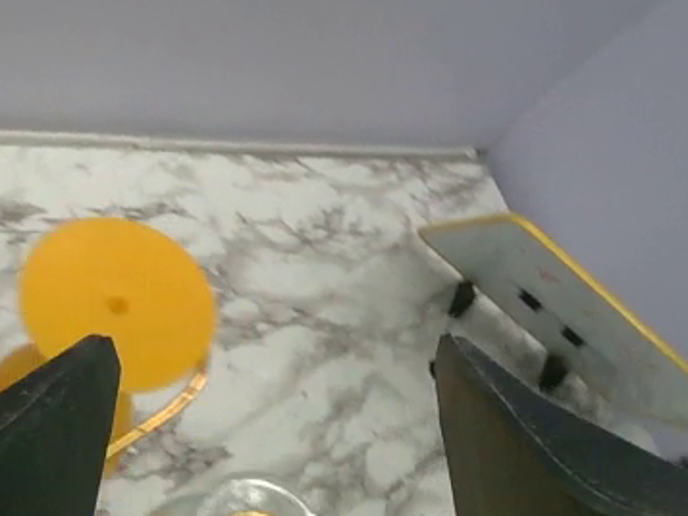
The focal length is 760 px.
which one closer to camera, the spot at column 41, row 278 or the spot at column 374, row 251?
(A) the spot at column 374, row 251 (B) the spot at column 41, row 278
(B) the spot at column 41, row 278
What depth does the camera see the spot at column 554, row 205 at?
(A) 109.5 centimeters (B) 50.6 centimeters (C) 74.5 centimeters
(A) 109.5 centimeters
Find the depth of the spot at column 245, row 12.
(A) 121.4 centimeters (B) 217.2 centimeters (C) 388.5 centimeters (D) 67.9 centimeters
(D) 67.9 centimeters
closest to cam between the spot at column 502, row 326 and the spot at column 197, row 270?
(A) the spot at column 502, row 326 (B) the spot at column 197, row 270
(B) the spot at column 197, row 270
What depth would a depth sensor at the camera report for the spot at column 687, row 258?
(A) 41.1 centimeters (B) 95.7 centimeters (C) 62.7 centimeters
(B) 95.7 centimeters
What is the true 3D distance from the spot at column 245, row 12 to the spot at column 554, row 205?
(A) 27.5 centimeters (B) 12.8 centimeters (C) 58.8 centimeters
(C) 58.8 centimeters
